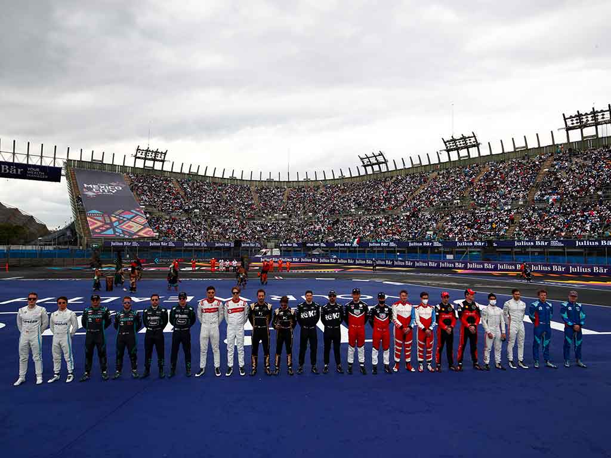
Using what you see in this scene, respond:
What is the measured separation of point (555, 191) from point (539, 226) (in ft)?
29.3

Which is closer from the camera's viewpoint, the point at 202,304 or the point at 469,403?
the point at 469,403

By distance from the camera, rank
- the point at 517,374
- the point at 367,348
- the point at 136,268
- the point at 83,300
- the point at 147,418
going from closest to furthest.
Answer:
the point at 147,418
the point at 517,374
the point at 367,348
the point at 83,300
the point at 136,268

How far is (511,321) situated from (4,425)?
1072 cm

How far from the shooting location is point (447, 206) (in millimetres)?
58688

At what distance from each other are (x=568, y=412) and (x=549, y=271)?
3555 centimetres

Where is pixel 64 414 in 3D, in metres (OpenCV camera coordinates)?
(-4.28, 3.30, 6.55)

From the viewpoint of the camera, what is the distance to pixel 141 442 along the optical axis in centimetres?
565

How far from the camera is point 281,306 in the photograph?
29.1 ft

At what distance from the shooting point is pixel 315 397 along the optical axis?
7.30 metres

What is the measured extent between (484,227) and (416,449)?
4941 centimetres

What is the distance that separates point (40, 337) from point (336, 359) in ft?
22.1

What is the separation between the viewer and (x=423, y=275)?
3491 cm

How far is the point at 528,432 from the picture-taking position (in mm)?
5965

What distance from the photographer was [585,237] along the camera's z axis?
37.6 meters

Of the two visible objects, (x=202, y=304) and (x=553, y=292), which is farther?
(x=553, y=292)

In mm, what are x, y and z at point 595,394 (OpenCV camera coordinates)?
(5869, 3349, 7469)

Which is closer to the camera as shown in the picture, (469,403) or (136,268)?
(469,403)

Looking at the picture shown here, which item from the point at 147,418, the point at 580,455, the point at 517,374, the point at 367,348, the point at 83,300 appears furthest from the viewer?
the point at 83,300

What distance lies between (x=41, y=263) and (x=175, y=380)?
48.5 meters

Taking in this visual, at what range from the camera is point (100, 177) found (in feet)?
228

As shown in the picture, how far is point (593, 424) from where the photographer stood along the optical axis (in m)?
6.20

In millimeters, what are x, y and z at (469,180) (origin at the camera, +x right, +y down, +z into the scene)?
(27769, -8295, 62500)
